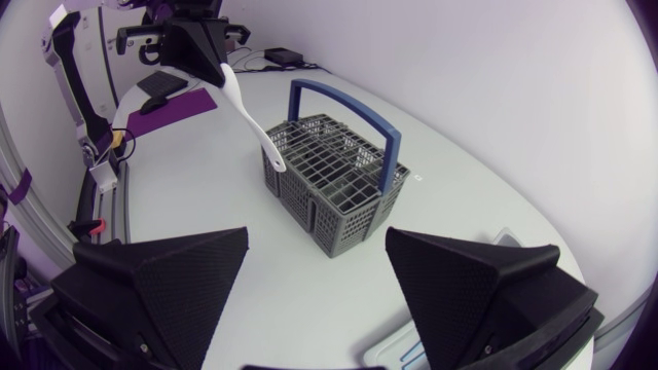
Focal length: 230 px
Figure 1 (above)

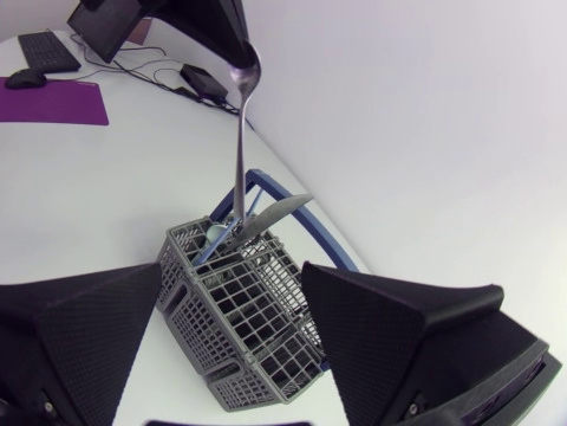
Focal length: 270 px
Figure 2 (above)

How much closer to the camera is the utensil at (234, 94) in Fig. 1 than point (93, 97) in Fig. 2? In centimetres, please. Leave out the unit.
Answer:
34.6
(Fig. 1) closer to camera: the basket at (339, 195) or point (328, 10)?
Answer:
basket at (339, 195)
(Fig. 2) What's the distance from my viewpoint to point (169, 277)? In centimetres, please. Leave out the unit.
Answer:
28.3
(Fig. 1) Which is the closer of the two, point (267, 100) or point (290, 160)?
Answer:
point (290, 160)
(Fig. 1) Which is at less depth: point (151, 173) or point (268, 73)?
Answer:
point (151, 173)
